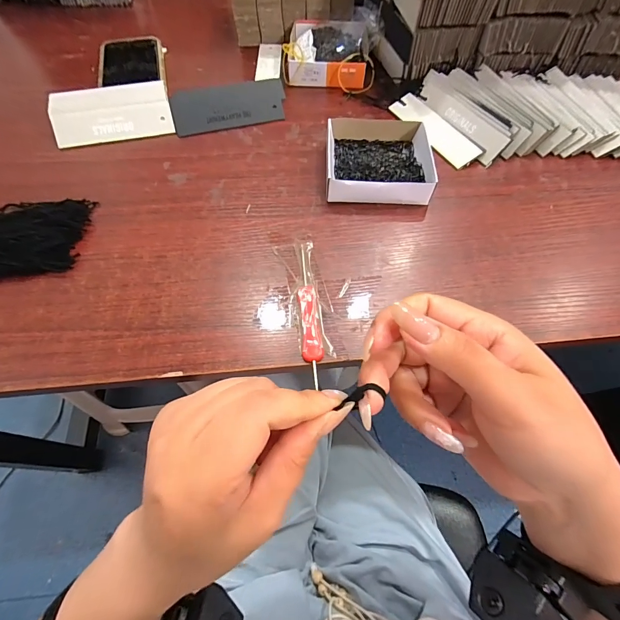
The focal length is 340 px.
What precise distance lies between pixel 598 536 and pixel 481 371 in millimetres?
101

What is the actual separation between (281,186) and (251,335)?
6.84 inches

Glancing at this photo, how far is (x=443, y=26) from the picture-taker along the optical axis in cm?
38.0

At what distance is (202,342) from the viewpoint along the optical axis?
269 mm

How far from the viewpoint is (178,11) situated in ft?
1.849

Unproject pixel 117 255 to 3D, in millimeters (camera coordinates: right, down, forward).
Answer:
(-175, -50, 309)

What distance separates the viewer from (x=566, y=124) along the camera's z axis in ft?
1.188

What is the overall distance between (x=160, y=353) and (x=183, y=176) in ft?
0.666

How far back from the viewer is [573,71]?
43.0 centimetres

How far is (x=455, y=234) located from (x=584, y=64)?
33.4cm

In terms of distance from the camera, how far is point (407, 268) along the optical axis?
30.4cm

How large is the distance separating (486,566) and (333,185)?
30.2 centimetres

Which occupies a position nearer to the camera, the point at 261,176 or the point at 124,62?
the point at 261,176

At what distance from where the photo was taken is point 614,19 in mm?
381

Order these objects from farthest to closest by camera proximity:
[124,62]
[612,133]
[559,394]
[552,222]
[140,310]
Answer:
[124,62]
[612,133]
[552,222]
[140,310]
[559,394]

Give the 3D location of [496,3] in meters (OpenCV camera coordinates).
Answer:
(0.203, -0.333, 0.370)

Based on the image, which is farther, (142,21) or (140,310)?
(142,21)

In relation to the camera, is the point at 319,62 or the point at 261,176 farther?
the point at 319,62

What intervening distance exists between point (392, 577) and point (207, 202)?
39.8 cm

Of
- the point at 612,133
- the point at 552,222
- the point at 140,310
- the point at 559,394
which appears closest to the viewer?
the point at 559,394

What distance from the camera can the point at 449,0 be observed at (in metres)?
0.359

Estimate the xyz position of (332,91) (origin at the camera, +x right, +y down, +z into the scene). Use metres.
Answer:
(0.029, -0.282, 0.440)

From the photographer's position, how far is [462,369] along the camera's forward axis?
129 millimetres
